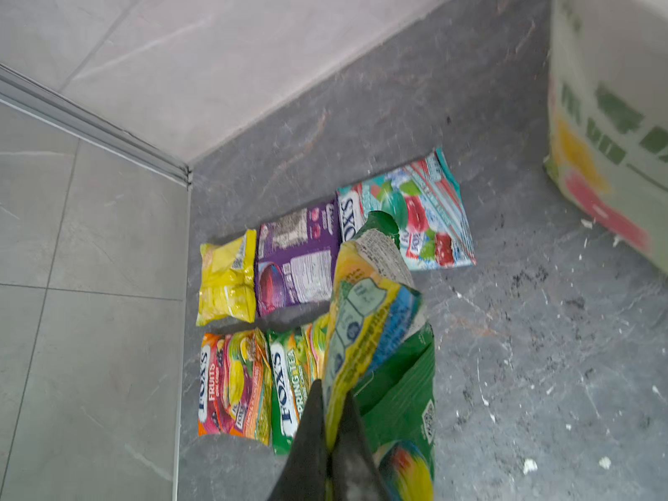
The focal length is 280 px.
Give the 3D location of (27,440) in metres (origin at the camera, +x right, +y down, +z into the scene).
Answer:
(-0.407, 0.235, 0.379)

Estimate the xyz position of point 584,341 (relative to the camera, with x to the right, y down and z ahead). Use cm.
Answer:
(21.4, 7.3, 24.6)

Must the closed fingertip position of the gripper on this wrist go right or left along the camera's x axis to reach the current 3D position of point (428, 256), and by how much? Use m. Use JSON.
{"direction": "right", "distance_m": 0.102}

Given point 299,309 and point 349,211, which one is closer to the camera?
point 349,211

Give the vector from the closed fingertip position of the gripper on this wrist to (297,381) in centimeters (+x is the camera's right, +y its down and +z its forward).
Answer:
(-4.1, 9.6, 23.9)

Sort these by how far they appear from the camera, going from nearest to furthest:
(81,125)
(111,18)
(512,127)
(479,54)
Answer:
(512,127) → (479,54) → (111,18) → (81,125)

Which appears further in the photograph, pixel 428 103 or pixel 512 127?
pixel 428 103

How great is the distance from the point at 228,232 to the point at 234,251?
9.6cm

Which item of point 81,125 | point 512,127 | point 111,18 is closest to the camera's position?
point 512,127

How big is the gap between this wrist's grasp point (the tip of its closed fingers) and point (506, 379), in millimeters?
245

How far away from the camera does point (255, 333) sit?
38.9cm

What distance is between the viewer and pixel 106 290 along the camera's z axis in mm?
491

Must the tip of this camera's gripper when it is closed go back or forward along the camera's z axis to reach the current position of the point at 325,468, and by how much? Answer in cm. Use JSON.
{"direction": "back", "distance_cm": 3.3}

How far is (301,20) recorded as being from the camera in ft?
1.331

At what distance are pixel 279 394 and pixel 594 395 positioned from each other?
1.015ft

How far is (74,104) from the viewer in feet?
1.583

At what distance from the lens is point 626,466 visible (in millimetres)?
222

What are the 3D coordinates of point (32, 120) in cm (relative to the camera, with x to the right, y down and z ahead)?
(-49.9, -20.1, 44.7)

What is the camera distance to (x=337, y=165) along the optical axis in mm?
416

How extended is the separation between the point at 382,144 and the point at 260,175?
0.229 metres

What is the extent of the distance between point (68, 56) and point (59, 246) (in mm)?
275

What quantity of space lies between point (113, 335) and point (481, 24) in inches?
28.07

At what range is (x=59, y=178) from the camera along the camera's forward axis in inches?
18.26

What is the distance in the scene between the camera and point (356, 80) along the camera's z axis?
430 millimetres

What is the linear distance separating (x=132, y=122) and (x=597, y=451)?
0.775m

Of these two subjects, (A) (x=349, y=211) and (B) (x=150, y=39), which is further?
(B) (x=150, y=39)

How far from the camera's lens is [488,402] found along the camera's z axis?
271mm
